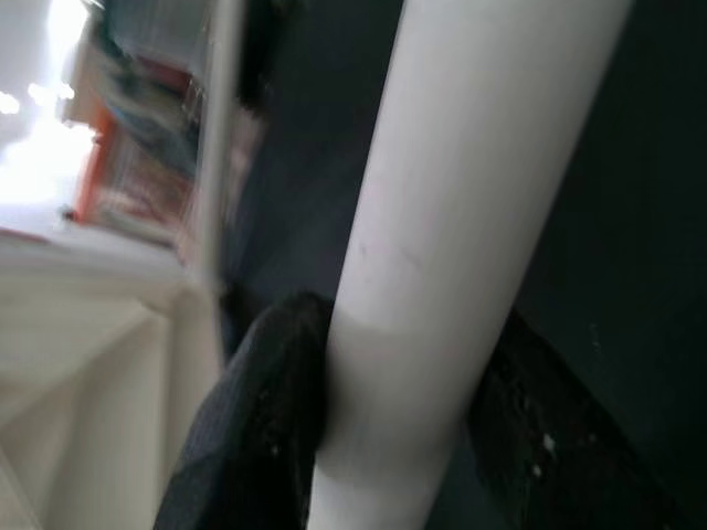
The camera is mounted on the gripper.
distance from camera to the smooth white tube at (464, 211) in centimeters?
=> Depth: 6.1 cm.
What's the distance from my viewpoint to the surface at (499, 274) in centimeters?
=> Maybe 6.9 cm.
Distance of the surface at (505, 263) from the lens in centimeters?
=> Depth: 6.9 cm.
In this picture, how far from the camera is the surface at (451, 347) in centimeters?
=> Somewhere near 6.9 cm.
